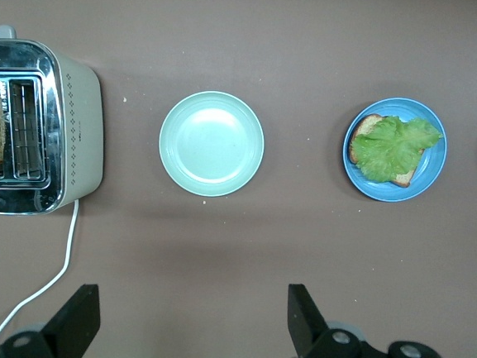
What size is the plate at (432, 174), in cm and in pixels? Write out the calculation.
Physical size ≈ 20.2 cm
Edge pixels: (346, 174), (442, 125)
Size in the image = √((442 - 346)² + (174 - 125)²) = 108 px
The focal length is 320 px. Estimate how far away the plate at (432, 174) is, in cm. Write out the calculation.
Depth = focal length · physical size / size in the image = 320 · 20.2 / 108 = 59.9 cm
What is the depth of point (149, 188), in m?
0.642
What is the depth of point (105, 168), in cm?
63.6
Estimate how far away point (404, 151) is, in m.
0.589
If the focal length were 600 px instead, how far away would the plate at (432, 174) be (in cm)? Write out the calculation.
Depth = focal length · physical size / size in the image = 600 · 20.2 / 108 = 112.2 cm
